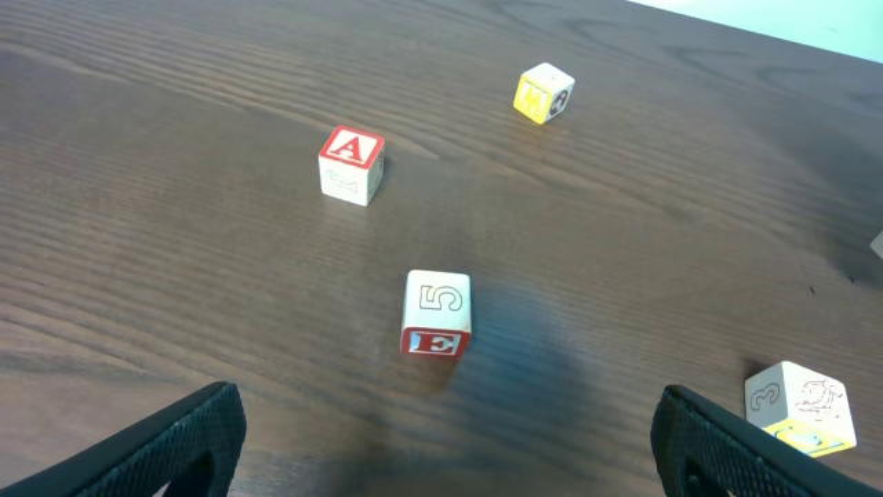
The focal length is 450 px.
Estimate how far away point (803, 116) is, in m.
0.419
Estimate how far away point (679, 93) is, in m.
0.410
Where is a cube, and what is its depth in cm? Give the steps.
Position in the image: (436, 319)
Edge pixels: (434, 355), (441, 272)
Span in the image = √((441 − 434)² + (355 − 272)²) = 83 px
Actual span ≈ 3.9 cm
Distance from the camera = focal length × actual span ÷ span in the image = 450 × 3.9 ÷ 83 = 21.1 cm
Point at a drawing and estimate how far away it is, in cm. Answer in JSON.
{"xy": [767, 392], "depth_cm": 21.7}
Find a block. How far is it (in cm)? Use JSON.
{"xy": [795, 399], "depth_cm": 20.4}
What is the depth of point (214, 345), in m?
0.208
